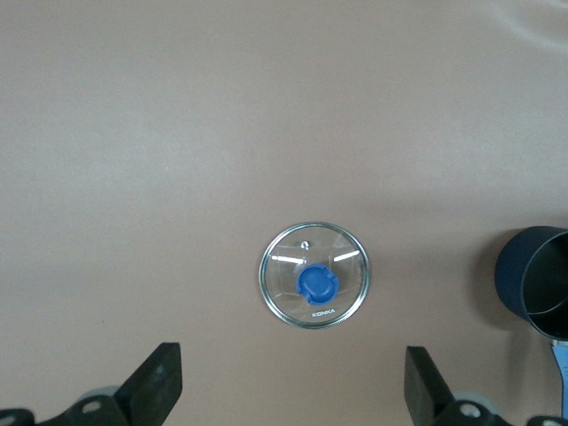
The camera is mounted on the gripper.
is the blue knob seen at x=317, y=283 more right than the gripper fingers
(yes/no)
Yes
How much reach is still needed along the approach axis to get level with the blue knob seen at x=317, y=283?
Looks like 38.4 cm.
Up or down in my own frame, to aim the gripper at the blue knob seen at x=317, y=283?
Move down.
